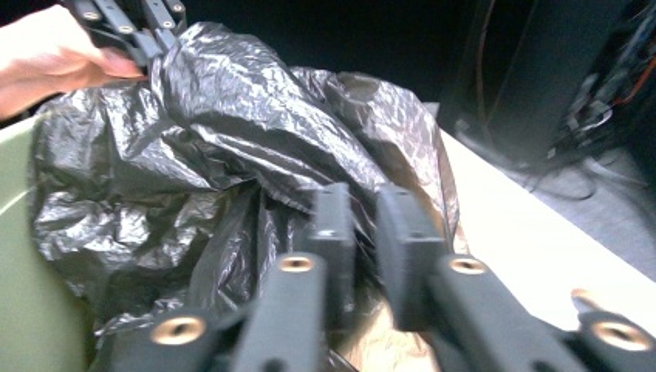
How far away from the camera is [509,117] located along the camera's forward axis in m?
1.498

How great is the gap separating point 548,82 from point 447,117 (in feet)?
1.373

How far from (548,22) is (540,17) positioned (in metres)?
0.034

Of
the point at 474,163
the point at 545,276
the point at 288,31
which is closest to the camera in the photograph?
the point at 545,276

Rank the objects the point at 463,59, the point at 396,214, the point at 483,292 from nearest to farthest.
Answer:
the point at 483,292 → the point at 396,214 → the point at 463,59

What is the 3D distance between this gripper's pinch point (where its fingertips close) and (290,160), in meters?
0.057

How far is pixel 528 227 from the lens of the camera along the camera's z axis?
415mm

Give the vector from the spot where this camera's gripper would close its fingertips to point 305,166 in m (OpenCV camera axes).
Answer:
(-0.019, -0.015, 0.045)

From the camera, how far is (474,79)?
1.518m

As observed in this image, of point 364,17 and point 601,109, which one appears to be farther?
point 601,109

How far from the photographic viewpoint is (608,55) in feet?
4.639

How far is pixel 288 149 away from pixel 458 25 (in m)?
1.539

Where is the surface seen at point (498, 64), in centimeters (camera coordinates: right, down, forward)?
(73.5, -52.0, 143.3)

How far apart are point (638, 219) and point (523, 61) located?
819mm

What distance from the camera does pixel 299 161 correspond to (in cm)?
15.9

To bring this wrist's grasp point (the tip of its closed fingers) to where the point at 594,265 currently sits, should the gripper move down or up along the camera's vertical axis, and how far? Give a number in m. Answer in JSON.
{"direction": "down", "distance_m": 0.083}

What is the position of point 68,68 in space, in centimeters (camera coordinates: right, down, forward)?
(-19.4, -8.8, 25.1)

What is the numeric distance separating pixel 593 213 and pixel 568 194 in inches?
4.86

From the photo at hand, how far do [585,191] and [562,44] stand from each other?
689 mm

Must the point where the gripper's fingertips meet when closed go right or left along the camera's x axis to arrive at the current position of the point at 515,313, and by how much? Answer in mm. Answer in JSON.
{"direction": "right", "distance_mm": 22}

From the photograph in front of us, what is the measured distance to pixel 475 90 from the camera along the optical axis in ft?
5.078

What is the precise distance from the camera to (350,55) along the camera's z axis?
134.2 cm

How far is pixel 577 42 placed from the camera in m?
1.221

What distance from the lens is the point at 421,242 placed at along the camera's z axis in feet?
0.238

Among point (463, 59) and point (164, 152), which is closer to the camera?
point (164, 152)

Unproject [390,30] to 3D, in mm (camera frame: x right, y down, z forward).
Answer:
(253, -624, 1346)
